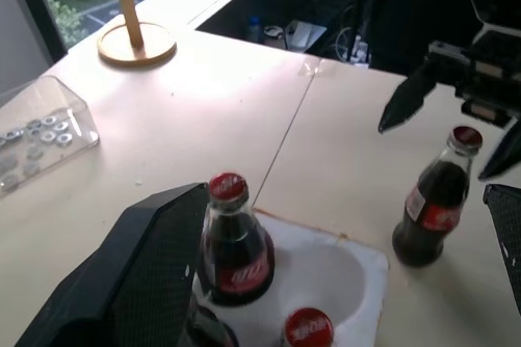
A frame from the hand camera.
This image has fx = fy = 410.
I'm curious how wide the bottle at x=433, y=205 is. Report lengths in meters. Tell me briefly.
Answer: Close to 0.047 meters.
